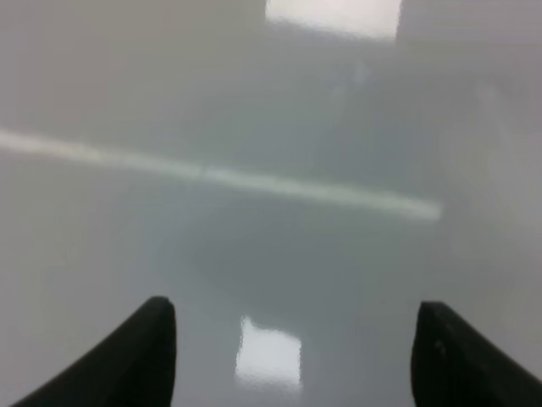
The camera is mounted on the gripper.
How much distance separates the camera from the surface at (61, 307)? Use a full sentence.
The distance between the lens and the surface at (61, 307) is 9.9 in.
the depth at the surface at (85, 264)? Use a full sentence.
The z-distance from the camera to the surface at (85, 264) is 9.8 in.
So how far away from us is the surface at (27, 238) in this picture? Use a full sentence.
From where the picture was taken, the surface at (27, 238) is about 9.9 in away.
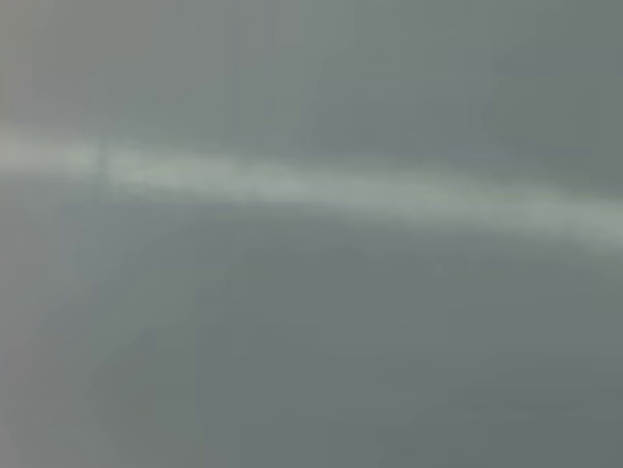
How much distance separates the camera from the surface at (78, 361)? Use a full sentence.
The distance between the lens and the surface at (78, 361) is 9.5 in.
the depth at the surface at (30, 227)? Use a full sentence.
The z-distance from the camera to the surface at (30, 227) is 9.6 in.
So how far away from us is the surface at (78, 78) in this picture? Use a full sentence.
From where the picture was taken, the surface at (78, 78) is about 9.5 in away.
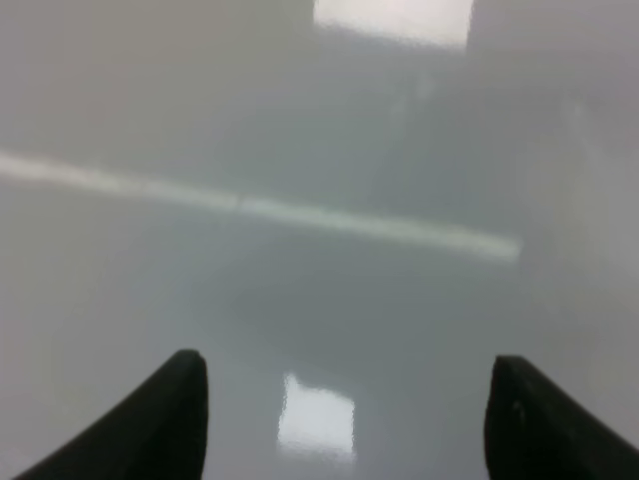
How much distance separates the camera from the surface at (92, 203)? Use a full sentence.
The distance between the lens and the surface at (92, 203) is 9.8 in.
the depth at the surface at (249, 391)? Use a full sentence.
The z-distance from the camera to the surface at (249, 391) is 9.6 in.
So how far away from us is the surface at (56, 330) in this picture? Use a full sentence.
From where the picture was taken, the surface at (56, 330) is about 9.9 in away.
